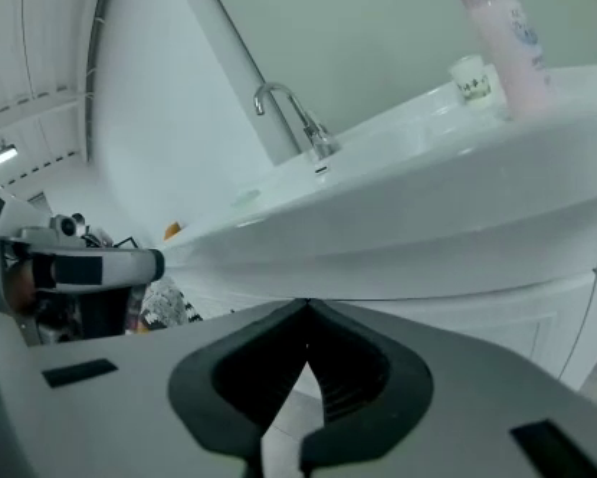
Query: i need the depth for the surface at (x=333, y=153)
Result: roughly 0.577 m
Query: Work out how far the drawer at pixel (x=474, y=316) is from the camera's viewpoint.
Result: roughly 0.172 m
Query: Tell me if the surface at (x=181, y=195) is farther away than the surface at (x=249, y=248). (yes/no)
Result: yes
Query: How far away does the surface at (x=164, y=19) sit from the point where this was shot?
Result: roughly 0.627 m
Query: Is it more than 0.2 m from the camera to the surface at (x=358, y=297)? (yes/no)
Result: yes
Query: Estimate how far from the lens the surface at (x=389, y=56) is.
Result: roughly 0.514 m
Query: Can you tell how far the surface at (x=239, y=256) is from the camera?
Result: roughly 0.249 m
